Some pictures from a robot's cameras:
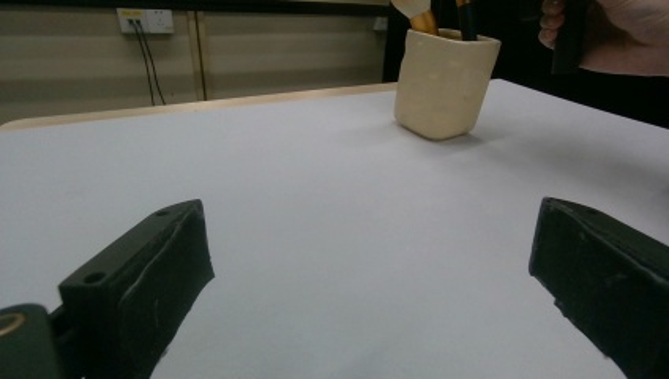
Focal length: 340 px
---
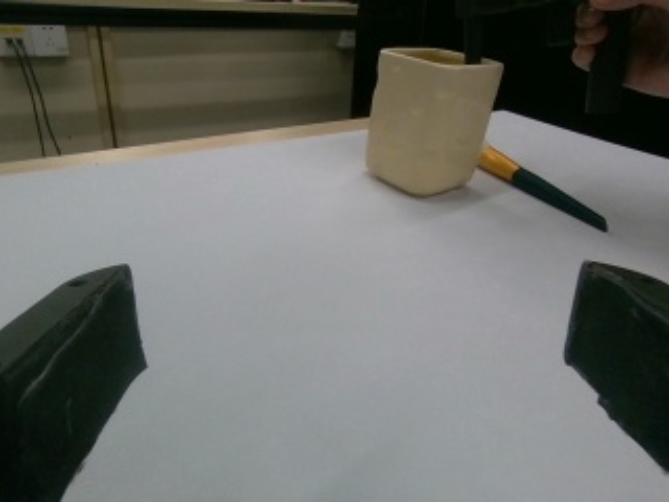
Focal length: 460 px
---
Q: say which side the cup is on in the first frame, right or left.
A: Right
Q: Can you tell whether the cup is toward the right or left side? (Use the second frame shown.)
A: Right
